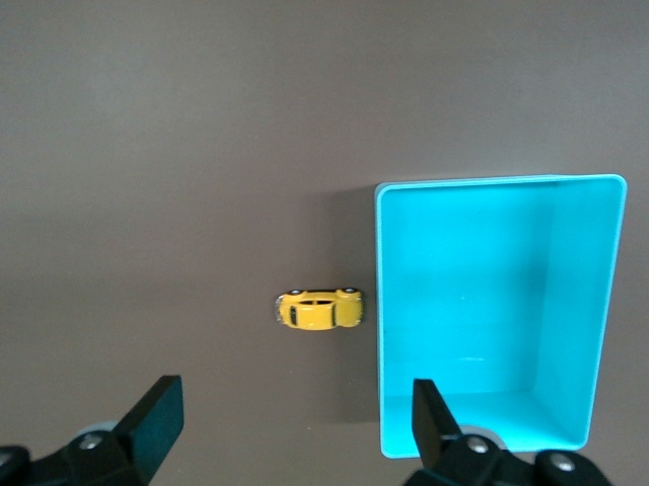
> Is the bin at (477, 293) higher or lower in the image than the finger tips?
higher
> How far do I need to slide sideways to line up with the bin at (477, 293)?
20.9 centimetres right
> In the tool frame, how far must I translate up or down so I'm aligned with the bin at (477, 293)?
4.3 centimetres down
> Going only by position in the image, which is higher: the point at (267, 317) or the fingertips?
the point at (267, 317)
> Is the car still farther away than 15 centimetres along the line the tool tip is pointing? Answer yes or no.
yes
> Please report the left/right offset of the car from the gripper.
0.5 centimetres right
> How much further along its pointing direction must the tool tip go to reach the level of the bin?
~34.1 centimetres
